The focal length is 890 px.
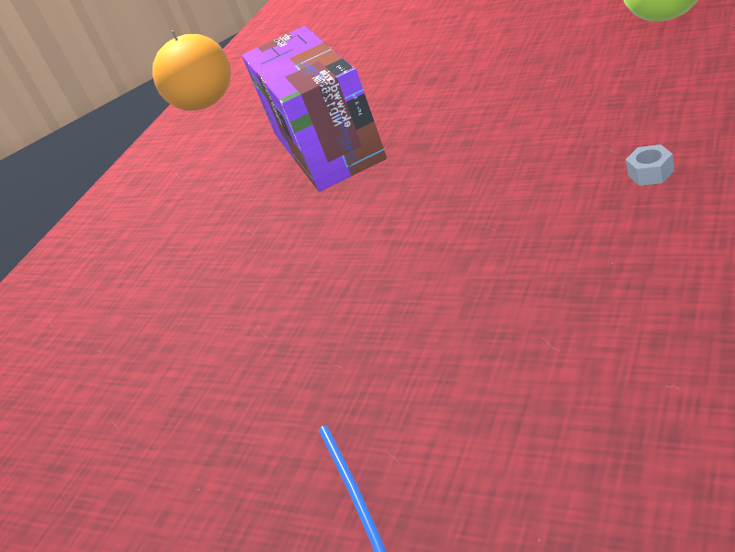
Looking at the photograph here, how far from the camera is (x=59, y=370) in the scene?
24.64 inches

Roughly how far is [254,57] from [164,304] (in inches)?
9.19

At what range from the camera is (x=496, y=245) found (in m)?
0.58

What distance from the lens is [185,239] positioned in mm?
713

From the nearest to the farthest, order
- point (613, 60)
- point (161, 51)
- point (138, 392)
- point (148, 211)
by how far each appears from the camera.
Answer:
point (138, 392)
point (613, 60)
point (148, 211)
point (161, 51)

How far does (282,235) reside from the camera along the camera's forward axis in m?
0.67

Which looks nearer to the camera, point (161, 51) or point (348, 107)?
point (348, 107)

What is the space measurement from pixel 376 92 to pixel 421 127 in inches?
3.80

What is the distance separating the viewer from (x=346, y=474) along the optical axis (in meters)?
0.46

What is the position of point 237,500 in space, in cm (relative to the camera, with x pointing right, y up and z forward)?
(-7.0, -12.1, 47.9)

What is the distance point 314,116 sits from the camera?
672 millimetres

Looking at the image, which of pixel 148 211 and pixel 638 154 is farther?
pixel 148 211

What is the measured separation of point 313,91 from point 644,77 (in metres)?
0.26

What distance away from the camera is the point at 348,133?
2.261ft

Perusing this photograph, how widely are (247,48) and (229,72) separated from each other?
0.12 m

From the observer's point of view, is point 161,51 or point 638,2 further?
point 161,51

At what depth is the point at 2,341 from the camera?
0.68 m

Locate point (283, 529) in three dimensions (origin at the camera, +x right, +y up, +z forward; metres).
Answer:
(-0.043, -0.130, 0.454)

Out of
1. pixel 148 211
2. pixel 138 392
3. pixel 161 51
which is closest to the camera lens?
pixel 138 392

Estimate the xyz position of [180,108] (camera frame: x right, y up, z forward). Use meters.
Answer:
(-0.188, 0.168, 0.890)

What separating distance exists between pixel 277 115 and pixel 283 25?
34.0 centimetres

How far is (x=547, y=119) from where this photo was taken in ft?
2.25

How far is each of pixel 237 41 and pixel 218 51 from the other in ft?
0.53
